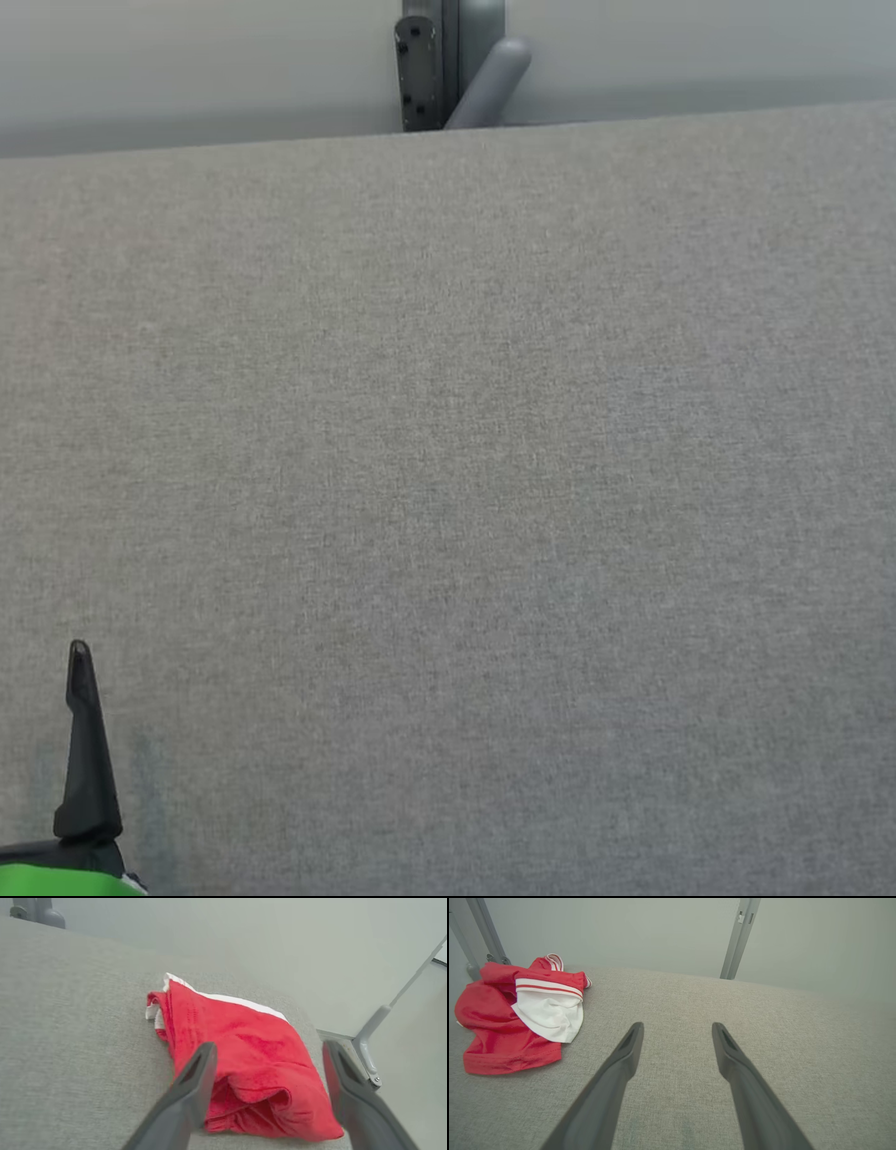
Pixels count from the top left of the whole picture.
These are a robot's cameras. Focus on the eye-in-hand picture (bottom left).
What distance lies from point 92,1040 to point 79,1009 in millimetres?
37

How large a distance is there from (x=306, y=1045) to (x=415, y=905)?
0.550m

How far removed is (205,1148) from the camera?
0.192m

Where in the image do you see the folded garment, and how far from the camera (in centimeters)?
(248, 1072), 16.9 centimeters

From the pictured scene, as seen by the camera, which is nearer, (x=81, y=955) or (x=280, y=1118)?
(x=280, y=1118)

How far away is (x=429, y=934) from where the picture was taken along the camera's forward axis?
0.636 m

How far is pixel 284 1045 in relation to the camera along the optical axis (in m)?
0.244

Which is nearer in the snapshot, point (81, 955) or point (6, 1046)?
point (6, 1046)

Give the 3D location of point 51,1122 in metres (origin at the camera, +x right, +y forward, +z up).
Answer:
(-0.106, 0.175, -0.061)

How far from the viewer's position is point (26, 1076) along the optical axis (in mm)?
189

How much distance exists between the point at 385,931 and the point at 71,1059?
0.729 m

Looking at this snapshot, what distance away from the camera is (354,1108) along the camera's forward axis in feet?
0.243

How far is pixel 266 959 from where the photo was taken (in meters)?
0.688

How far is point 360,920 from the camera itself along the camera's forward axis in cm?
61.7

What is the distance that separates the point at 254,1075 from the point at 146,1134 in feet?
0.352

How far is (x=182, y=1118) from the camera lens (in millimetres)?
77

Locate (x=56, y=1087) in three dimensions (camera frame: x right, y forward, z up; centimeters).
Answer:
(-11.2, 19.0, -4.3)

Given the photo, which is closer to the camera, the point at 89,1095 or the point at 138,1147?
the point at 138,1147
